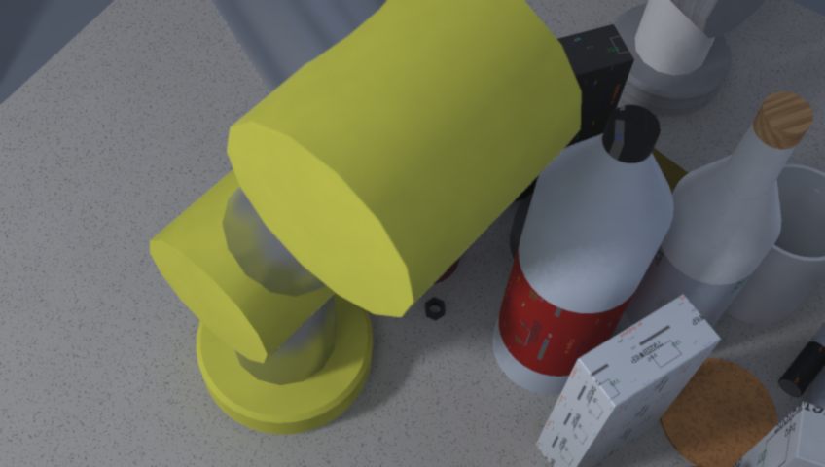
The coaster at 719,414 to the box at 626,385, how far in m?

0.215 m.

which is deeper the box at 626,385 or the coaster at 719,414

The coaster.

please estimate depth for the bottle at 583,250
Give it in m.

0.622 m.

